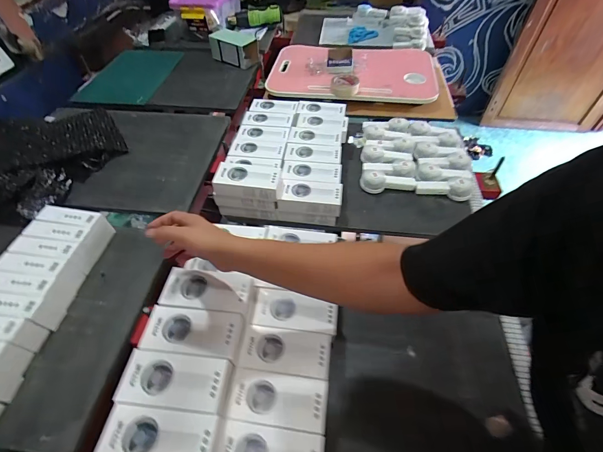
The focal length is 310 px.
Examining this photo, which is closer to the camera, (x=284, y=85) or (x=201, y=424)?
(x=201, y=424)

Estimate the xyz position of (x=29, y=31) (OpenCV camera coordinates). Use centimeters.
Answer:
(-143.5, -102.8, 163.5)

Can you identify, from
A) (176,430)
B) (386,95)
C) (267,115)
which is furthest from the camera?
(386,95)

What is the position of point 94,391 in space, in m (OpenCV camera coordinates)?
(-0.358, 0.285, 0.534)

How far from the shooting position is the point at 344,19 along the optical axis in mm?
1482

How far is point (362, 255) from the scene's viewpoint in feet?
1.384

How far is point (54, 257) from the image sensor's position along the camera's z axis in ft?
2.068

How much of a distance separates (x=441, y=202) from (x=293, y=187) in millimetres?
380

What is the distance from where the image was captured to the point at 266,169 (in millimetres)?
716

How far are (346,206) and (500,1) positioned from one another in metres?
2.012

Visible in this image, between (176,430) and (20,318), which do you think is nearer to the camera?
(176,430)

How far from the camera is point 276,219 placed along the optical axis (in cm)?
75.9

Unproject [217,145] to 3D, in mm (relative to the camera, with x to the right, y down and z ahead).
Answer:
(-261, -251, 959)

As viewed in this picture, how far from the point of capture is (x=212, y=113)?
1.055 m

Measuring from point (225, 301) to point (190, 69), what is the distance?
3.649 feet

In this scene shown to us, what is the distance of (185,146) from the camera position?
929mm

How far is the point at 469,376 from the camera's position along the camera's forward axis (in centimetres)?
53.8

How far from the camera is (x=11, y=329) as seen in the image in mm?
538

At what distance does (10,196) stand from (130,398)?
719mm

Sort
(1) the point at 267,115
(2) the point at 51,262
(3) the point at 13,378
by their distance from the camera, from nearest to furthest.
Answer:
(3) the point at 13,378 → (2) the point at 51,262 → (1) the point at 267,115

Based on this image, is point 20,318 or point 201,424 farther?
point 20,318

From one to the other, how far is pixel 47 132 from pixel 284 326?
91.4 centimetres

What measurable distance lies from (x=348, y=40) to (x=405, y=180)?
3.046 ft
